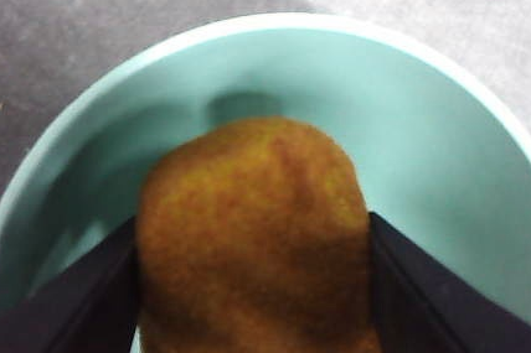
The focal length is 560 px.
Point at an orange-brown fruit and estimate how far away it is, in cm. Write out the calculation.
Position in the image: (253, 216)
Edge pixels: (140, 262), (367, 252)
Apparent span = sqrt((367 - 140)^2 + (262 - 252)^2) = 227 px
Real span: about 4.3 cm
Distance = focal length * real span / apparent span = 560 * 4.3 / 227 = 10.6 cm
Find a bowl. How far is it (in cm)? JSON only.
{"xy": [449, 166], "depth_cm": 13.8}
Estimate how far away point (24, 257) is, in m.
0.110
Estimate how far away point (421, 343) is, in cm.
8.7
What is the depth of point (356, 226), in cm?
10.7
